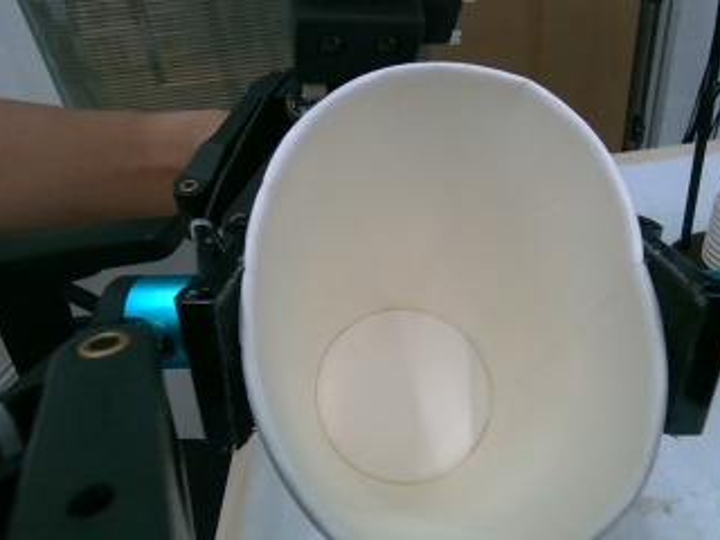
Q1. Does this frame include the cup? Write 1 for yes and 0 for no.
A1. 1

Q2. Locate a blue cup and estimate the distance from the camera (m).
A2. I don't see a blue cup.

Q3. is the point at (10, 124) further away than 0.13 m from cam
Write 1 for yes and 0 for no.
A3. 1

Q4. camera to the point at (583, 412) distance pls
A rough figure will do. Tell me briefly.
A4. About 0.10 m from the camera.

